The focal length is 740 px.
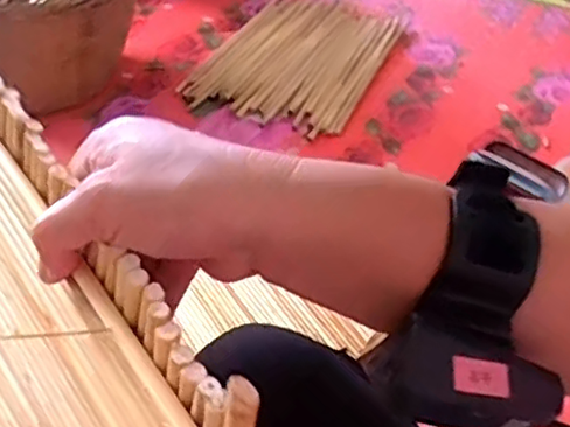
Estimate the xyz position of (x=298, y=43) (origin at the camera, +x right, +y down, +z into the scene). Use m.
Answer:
(0.027, -0.341, 1.481)

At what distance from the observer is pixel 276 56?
1.452 meters

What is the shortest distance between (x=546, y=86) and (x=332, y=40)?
1.394 ft

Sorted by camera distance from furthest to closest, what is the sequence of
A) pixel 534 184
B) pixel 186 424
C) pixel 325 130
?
pixel 325 130 > pixel 534 184 > pixel 186 424

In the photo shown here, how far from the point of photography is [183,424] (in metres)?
0.248

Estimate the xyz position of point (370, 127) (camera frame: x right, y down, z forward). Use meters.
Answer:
(0.155, -0.156, 1.346)

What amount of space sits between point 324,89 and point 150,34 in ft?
1.406

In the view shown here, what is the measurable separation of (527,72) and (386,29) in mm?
289

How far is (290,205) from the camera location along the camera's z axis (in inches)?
10.86

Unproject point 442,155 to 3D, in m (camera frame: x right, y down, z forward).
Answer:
(0.255, -0.094, 1.208)

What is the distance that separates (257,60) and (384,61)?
246 mm

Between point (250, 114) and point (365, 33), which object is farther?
point (365, 33)

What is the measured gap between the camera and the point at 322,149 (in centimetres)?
126.1

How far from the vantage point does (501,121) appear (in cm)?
132.5

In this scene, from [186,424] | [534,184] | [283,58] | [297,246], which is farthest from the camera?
[283,58]

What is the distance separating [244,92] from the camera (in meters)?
1.388

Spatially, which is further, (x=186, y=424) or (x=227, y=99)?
(x=227, y=99)

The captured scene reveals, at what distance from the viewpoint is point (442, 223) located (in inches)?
11.27

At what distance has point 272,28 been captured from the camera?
59.30 inches

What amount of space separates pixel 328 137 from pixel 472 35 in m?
0.455

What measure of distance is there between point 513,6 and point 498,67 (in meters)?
0.242

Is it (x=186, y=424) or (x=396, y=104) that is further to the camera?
(x=396, y=104)

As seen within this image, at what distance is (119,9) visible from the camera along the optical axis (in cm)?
136.0
